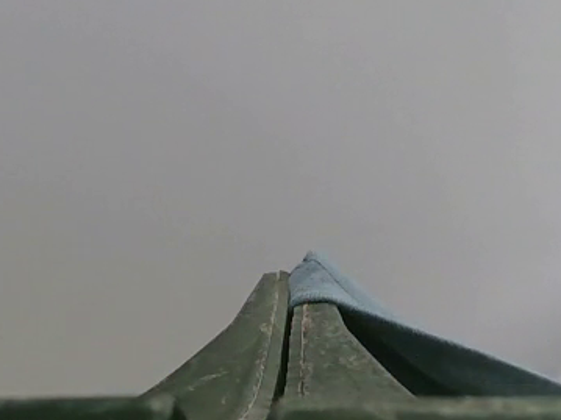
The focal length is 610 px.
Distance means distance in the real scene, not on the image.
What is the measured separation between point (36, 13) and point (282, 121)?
248 mm

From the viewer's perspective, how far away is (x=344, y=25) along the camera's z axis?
622mm

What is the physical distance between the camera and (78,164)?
0.602 metres

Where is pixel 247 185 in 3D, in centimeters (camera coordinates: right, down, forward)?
(-3.4, -2.7, 66.1)

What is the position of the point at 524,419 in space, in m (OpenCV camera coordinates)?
(0.013, 0.011, 0.031)

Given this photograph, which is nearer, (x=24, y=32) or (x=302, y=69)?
(x=24, y=32)

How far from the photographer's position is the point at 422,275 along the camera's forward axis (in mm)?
790

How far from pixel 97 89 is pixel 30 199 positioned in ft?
0.410

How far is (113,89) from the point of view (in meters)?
0.584

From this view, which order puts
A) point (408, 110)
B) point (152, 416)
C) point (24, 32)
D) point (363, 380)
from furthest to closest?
point (408, 110) > point (24, 32) > point (363, 380) > point (152, 416)

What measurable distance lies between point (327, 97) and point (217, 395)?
59.2 cm

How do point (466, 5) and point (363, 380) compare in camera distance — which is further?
point (466, 5)

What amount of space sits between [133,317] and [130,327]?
0.040 feet

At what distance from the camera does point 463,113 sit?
707 millimetres

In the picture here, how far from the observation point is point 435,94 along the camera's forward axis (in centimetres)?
68.6

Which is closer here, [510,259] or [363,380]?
[363,380]

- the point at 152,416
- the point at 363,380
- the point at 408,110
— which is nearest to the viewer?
the point at 152,416

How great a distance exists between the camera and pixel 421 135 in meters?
0.702

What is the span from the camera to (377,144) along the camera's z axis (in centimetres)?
68.9

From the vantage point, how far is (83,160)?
1.974 ft

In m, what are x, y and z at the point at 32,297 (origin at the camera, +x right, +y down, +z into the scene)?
(-0.254, 0.090, 0.640)

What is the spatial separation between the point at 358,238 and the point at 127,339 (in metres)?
0.291

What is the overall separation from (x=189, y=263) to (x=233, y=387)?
0.606 metres
